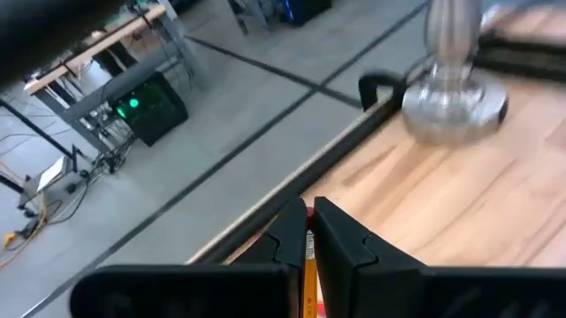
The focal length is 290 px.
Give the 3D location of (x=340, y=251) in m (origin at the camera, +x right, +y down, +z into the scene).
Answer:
(0.013, 0.021, 0.068)

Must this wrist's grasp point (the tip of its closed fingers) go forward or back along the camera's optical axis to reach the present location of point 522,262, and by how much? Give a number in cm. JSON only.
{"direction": "forward", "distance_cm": 15.7}

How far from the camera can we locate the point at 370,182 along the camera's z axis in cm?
39.1

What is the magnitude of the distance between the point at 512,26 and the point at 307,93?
68.04 inches

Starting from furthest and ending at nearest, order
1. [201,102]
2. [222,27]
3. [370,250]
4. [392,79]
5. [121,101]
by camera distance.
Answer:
[222,27]
[201,102]
[121,101]
[392,79]
[370,250]

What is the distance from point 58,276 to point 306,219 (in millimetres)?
2442

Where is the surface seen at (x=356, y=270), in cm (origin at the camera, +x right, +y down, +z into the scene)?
(1.5, 2.3, 5.9)

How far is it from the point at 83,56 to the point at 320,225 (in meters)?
2.799

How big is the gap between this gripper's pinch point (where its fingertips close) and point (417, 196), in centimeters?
28.6

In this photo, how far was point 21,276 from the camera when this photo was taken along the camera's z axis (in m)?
2.008

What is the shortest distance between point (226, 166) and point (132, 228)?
29.62 inches

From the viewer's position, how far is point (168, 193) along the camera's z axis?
2.002 meters

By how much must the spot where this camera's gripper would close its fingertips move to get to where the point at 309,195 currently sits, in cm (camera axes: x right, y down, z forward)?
(2.6, 3.0, 30.5)

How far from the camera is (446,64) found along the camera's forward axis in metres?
0.354

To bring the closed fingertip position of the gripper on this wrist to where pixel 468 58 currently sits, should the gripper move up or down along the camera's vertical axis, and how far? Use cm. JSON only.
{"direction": "up", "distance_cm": 14.5}

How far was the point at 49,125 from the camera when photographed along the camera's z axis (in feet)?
9.391

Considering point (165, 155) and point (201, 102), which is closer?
point (165, 155)

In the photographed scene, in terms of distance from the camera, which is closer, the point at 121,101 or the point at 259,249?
the point at 259,249

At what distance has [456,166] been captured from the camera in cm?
35.8

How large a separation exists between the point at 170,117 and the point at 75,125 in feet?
2.653

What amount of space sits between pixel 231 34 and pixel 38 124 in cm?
234.0

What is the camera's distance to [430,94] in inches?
15.51

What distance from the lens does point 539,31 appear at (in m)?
0.444

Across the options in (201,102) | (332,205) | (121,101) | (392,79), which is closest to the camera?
(332,205)

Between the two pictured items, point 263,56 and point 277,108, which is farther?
point 263,56

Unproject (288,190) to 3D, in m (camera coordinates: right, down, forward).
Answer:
(0.005, 0.042, 0.420)

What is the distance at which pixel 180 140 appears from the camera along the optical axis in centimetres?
244.1
